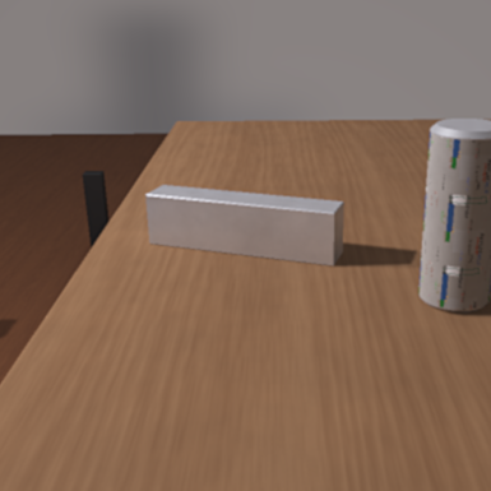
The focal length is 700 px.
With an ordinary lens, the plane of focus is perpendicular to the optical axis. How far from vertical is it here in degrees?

21

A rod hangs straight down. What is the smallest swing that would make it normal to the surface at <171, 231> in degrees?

90

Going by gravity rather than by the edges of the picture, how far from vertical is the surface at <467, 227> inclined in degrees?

0

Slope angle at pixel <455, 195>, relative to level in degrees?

90

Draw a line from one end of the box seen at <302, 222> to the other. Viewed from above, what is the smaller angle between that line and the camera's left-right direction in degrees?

21

